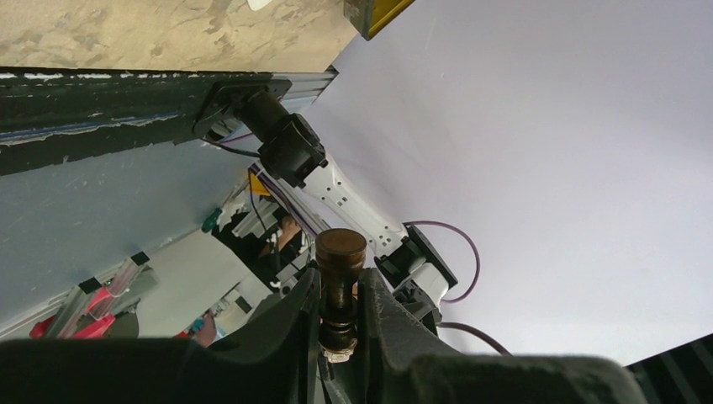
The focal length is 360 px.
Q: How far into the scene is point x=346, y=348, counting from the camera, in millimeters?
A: 128mm
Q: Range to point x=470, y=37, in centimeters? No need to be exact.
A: 69cm
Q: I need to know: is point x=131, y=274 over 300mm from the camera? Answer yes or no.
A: yes
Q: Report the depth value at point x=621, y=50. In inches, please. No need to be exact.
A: 24in
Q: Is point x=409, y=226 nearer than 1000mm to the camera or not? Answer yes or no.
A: yes
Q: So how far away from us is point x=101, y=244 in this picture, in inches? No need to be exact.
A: 23in
